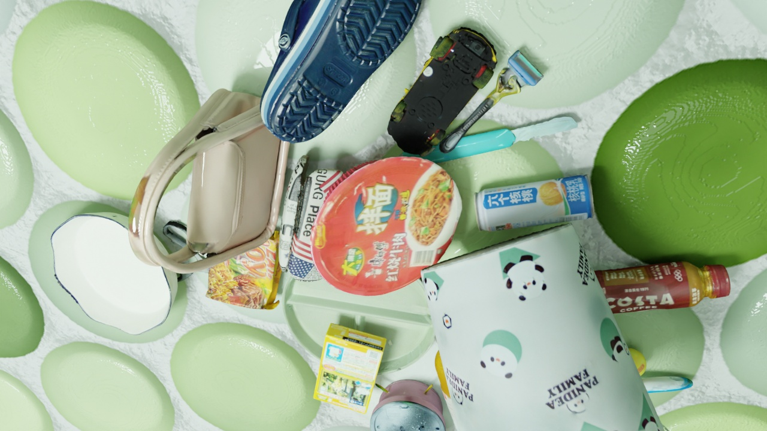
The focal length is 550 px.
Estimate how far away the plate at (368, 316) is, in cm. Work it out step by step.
Edges: (288, 323), (432, 328)
Real span ≈ 21.2 cm
Apparent span = √((432 − 288)² + (328 − 323)²) = 144 px
Distance from the camera = focal length × real span ÷ apparent span = 550 × 21.2 ÷ 144 = 81.0 cm
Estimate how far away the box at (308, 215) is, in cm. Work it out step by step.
Edges: (323, 169), (301, 280)
Real span ≈ 14.8 cm
Apparent span = √((323 − 301)² + (280 − 169)²) = 113 px
Distance from the camera = focal length × real span ÷ apparent span = 550 × 14.8 ÷ 113 = 72.0 cm
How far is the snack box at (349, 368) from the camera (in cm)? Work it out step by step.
Edges: (358, 330), (337, 406)
Real span ≈ 11.7 cm
Apparent span = √((358 − 337)² + (406 − 330)²) = 79 px
Distance from the camera = focal length × real span ÷ apparent span = 550 × 11.7 ÷ 79 = 81.5 cm
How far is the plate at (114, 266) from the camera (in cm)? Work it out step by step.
Edges: (63, 222), (158, 325)
Real span ≈ 21.0 cm
Apparent span = √((158 − 63)² + (325 − 222)²) = 140 px
Distance from the camera = focal length × real span ÷ apparent span = 550 × 21.0 ÷ 140 = 82.5 cm
